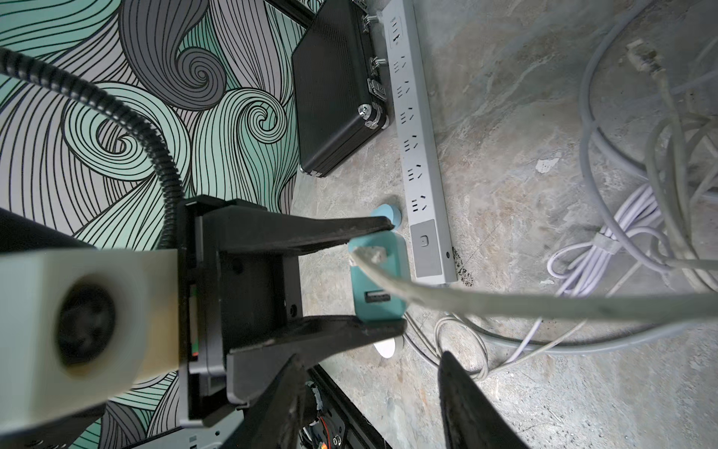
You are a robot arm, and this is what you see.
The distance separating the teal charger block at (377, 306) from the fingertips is 3 centimeters.
